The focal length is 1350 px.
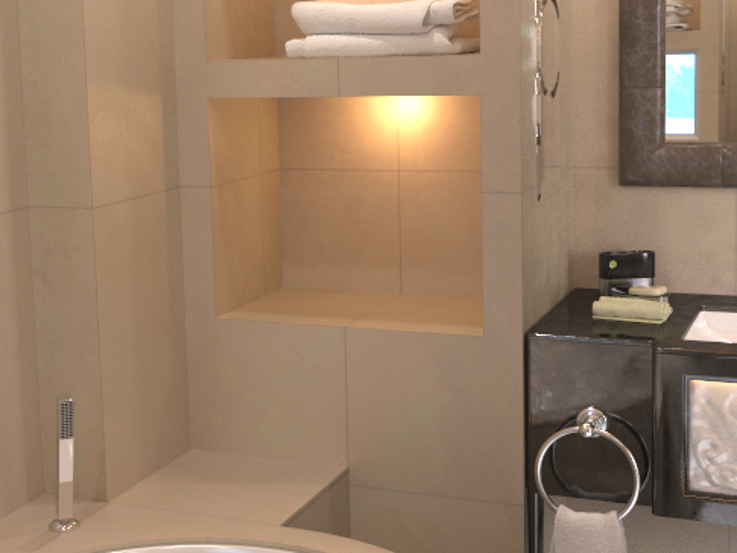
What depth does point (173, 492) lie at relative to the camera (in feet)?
9.09

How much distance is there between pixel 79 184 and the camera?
261 centimetres

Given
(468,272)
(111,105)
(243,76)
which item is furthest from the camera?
(468,272)

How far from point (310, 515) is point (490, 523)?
38cm

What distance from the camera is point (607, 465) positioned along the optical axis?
8.98 ft

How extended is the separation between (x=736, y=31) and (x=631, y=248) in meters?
0.53

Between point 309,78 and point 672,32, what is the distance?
0.82 meters

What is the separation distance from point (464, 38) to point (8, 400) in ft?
3.99

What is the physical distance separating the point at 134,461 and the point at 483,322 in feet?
2.56

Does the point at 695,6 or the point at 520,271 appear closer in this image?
the point at 520,271

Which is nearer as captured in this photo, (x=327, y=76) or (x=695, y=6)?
(x=327, y=76)

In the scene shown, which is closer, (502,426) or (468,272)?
(502,426)

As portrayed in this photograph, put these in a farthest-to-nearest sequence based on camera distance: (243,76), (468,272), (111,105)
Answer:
(468,272)
(243,76)
(111,105)

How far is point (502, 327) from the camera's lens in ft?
9.04

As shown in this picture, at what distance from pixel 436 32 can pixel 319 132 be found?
1.84 feet

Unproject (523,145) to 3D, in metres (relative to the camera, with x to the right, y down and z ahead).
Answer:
(0.30, -0.26, 2.70)

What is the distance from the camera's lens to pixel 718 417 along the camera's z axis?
8.62 feet

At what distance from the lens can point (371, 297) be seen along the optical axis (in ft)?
10.5

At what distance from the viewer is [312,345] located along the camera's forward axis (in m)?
2.91

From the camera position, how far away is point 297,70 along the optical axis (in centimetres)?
281

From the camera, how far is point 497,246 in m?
2.73

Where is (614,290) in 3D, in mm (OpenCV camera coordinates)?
(526, 29, 2975)

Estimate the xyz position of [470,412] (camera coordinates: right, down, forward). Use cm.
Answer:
(21, 28, 281)
